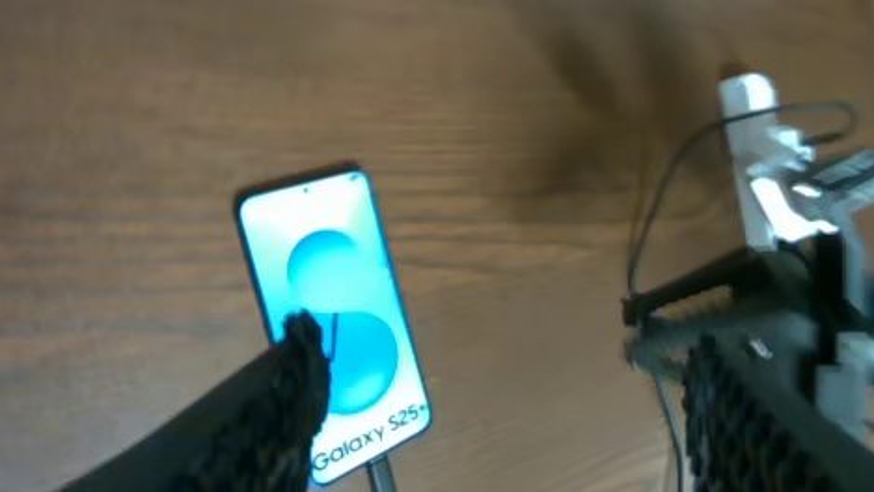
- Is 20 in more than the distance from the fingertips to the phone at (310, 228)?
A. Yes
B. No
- A
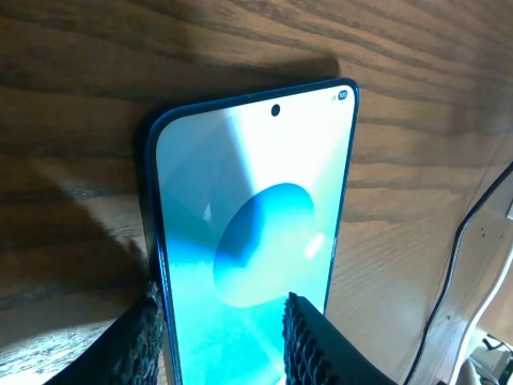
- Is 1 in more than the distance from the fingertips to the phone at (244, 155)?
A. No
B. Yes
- A
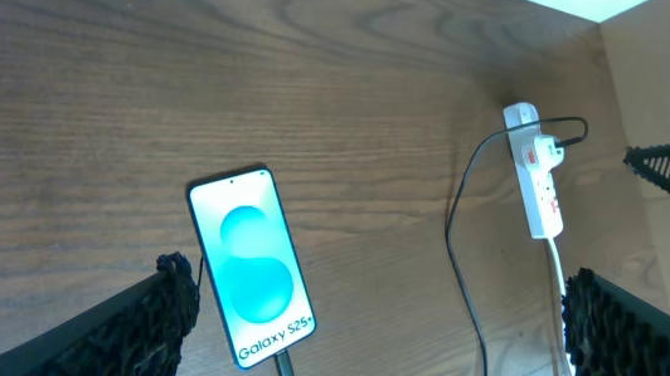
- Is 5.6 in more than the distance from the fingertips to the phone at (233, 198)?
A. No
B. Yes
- A
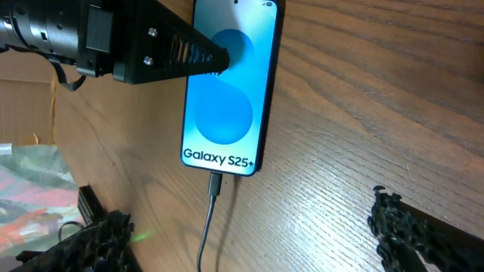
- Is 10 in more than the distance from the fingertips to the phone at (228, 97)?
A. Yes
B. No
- A
